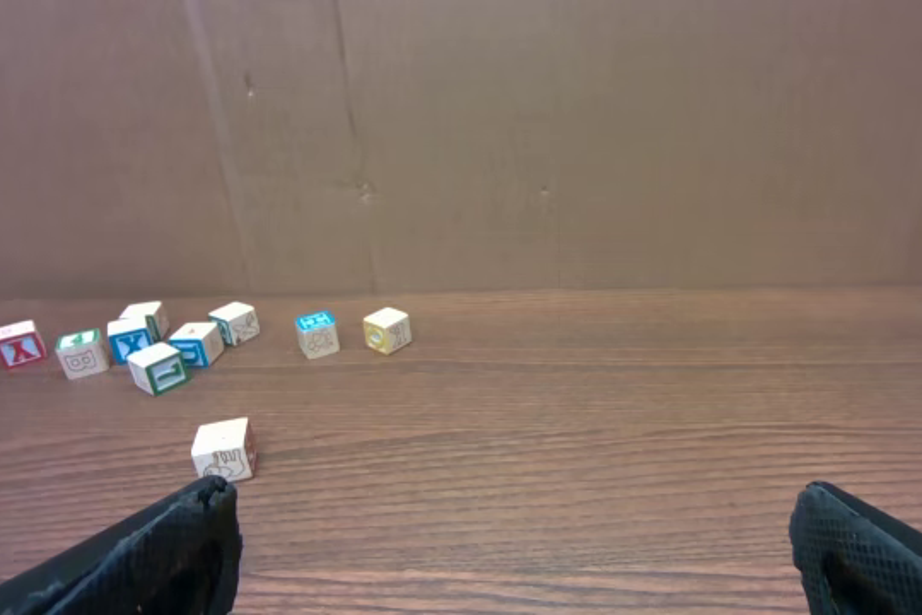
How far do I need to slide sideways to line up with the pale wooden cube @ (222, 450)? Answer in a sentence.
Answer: The side offset from the fingertips to the pale wooden cube @ (222, 450) works out to 7.7 in to the left.
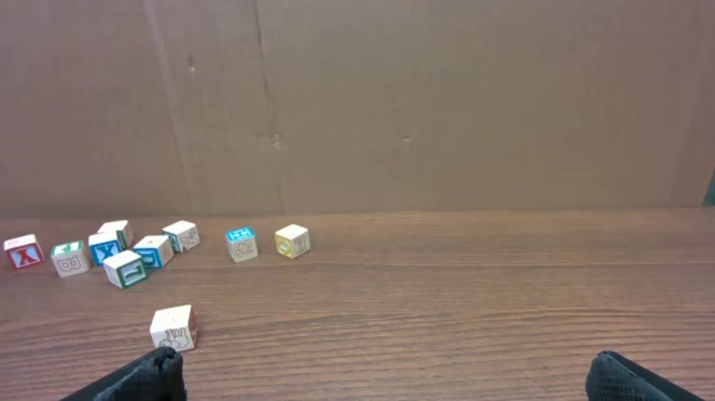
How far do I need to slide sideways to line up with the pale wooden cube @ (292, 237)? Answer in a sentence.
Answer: The side offset from the fingertips to the pale wooden cube @ (292, 237) works out to 5.1 in to the left.
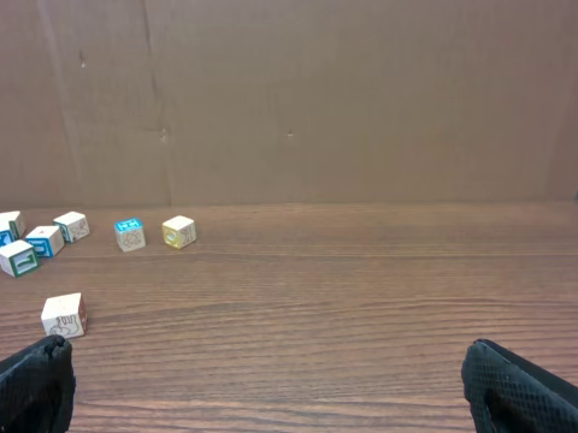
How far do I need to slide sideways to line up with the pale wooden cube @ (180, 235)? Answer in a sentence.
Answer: The side offset from the fingertips to the pale wooden cube @ (180, 235) works out to 5.0 in to the left.
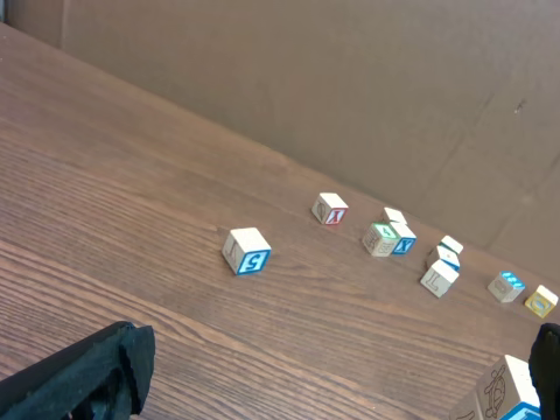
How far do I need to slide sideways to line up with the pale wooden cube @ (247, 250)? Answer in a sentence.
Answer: The side offset from the fingertips to the pale wooden cube @ (247, 250) works out to 2.8 in to the left.
